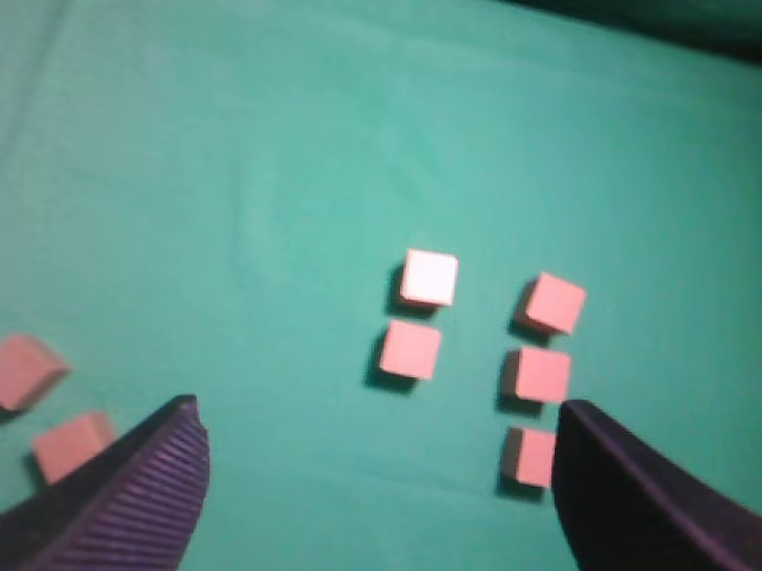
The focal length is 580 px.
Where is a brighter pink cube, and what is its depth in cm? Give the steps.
Position in the image: (530, 449)
Endpoints: (525, 482), (532, 429)
Apparent size = sqrt((532 - 525)^2 + (482 - 429)^2) = 53 px
Real size: about 3.0 cm
Distance = focal length * real size / apparent size = 580 * 3.0 / 53 = 32.8 cm
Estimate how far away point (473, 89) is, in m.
0.428
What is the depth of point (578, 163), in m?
0.423
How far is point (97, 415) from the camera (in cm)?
32.9
